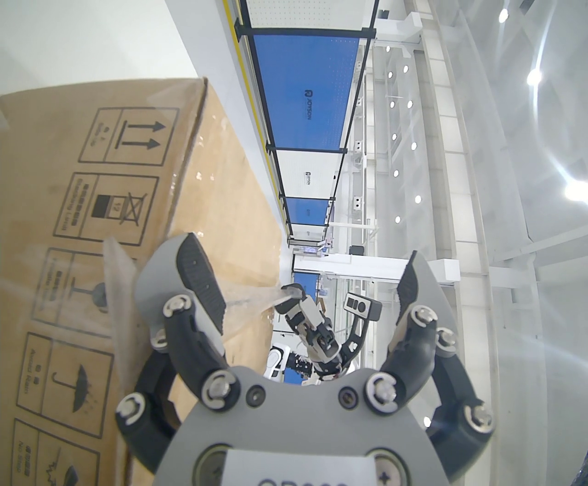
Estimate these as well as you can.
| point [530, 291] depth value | 356.2 cm. |
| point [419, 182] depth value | 557.9 cm. |
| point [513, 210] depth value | 380.2 cm. |
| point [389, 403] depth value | 5.6 cm. |
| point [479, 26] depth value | 408.5 cm. |
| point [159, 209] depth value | 9.5 cm. |
